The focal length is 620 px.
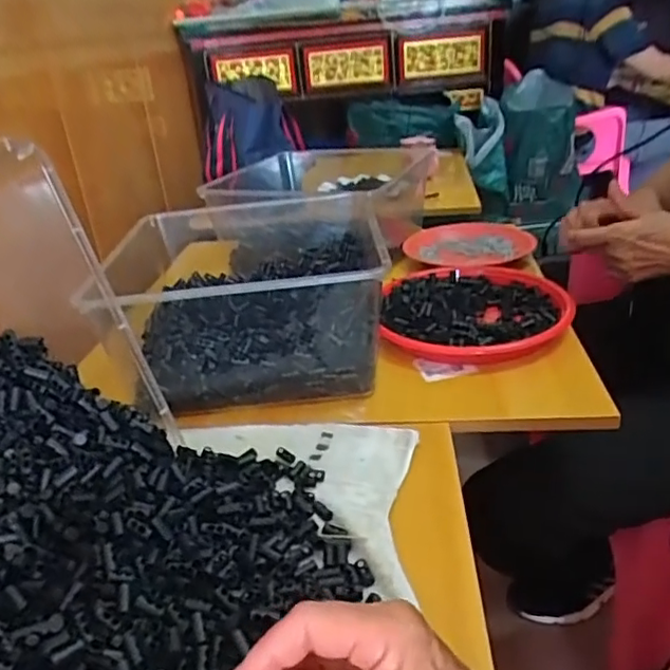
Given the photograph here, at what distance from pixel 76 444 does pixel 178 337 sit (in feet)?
0.762

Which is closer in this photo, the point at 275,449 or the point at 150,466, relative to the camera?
the point at 150,466

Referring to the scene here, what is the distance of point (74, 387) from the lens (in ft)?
1.576

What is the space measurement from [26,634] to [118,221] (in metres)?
1.416

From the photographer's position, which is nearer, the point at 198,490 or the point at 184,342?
the point at 198,490

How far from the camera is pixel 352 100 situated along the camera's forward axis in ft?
6.687

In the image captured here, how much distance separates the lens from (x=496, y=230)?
3.173ft

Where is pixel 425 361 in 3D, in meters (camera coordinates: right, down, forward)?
(0.098, 0.029, 0.674)

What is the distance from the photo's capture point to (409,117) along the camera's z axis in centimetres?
202.4

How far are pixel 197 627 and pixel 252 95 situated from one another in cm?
115.0

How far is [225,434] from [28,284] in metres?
0.633

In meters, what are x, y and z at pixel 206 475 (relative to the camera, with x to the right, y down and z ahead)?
(-0.101, 0.111, 0.488)

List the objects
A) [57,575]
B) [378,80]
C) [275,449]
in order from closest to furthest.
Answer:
[57,575]
[275,449]
[378,80]

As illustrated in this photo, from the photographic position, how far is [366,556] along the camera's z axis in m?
0.435

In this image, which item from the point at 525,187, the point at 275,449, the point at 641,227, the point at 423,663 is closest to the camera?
the point at 423,663

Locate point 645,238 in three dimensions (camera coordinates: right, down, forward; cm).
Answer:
(35.2, -11.0, 70.1)

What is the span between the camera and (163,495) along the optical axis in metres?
0.437

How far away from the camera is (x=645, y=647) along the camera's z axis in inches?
27.65

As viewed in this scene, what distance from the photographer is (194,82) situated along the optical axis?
1868 mm

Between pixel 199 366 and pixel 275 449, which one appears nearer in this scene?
pixel 275 449

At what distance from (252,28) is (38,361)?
6.207ft

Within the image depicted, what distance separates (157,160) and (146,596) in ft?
4.604

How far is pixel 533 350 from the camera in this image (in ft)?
2.163
